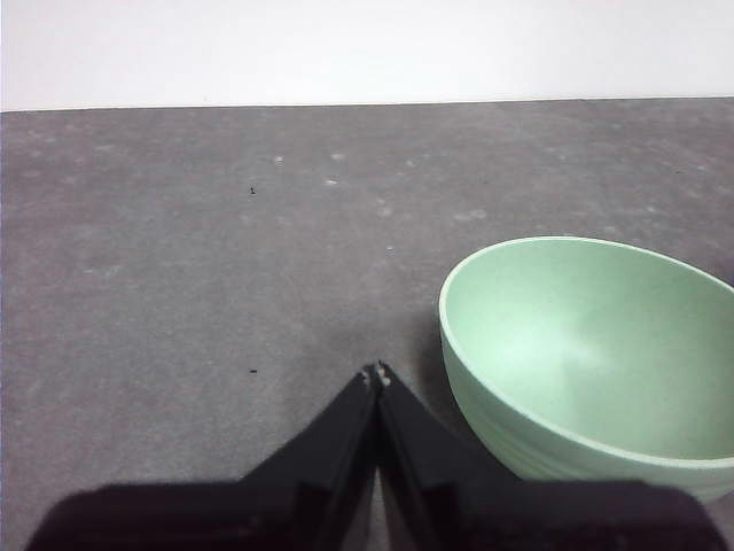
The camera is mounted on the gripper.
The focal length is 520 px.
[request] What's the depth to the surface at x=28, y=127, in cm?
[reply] 62.6 cm.
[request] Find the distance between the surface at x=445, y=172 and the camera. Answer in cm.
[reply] 55.6 cm.
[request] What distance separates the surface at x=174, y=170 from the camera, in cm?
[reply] 53.4 cm.
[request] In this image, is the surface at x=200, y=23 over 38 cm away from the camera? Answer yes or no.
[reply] Yes.
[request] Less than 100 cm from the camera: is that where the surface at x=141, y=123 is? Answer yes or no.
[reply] Yes.
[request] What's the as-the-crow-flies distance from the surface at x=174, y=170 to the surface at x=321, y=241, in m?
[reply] 0.211 m.
